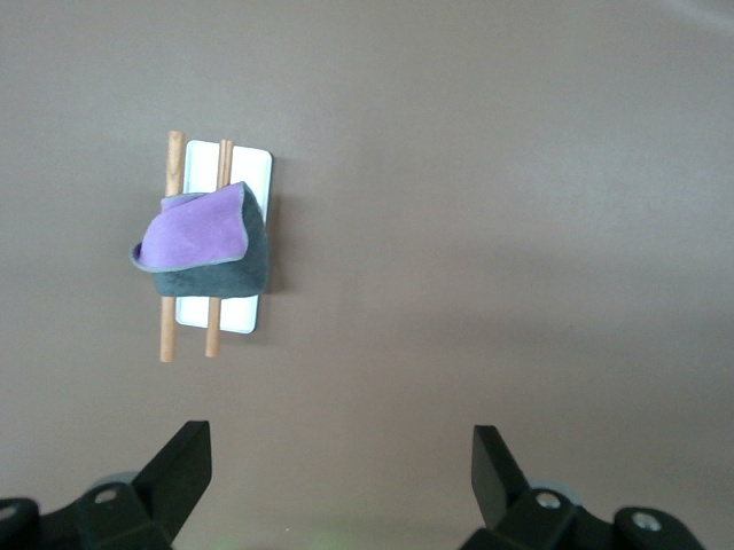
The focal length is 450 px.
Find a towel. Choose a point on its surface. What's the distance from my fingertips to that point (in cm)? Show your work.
Where the fingertips would meet: pixel (342, 447), depth ≈ 16.4 cm
Towel: pixel (202, 246), depth ≈ 43.2 cm
Ahead = object depth − fingertip depth = 43.2 − 16.4 = 26.8 cm
Right of the fingertips ≈ -15.3 cm
Down from the fingertips ≈ -9.4 cm
Distance = √(ahead² + right² + down²) = √(26.8² + (-15.3)² + (-9.4)²) = 32.3 cm
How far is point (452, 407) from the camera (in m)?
0.620
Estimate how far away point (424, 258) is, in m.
0.582
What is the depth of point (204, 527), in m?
0.659
